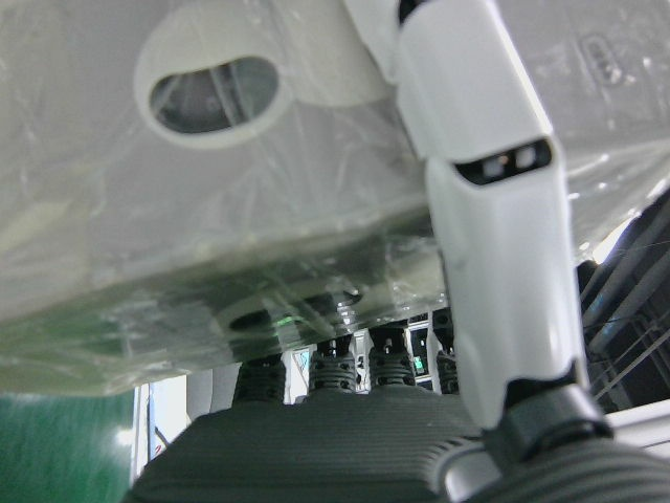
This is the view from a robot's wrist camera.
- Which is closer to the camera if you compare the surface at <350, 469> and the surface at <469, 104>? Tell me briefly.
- The closer one is the surface at <469, 104>.
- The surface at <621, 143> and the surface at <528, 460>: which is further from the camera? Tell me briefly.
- The surface at <621, 143> is further away.
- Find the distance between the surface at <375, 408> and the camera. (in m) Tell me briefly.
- 0.204m, roughly.
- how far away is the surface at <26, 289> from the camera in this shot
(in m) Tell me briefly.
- Depth: 0.190m.
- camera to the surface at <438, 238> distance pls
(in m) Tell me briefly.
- It's 0.165m away.
